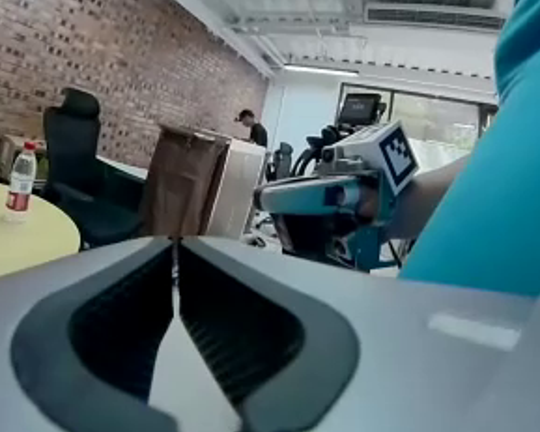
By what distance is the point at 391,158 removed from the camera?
12.75 inches

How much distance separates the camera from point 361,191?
315mm

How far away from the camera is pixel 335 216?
1.033 feet

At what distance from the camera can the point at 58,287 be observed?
0.054 metres

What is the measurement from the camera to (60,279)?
0.183 feet

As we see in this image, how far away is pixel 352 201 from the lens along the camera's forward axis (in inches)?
12.13

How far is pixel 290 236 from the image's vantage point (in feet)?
1.035

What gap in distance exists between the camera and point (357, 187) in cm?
31.1

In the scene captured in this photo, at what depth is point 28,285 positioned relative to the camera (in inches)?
1.99
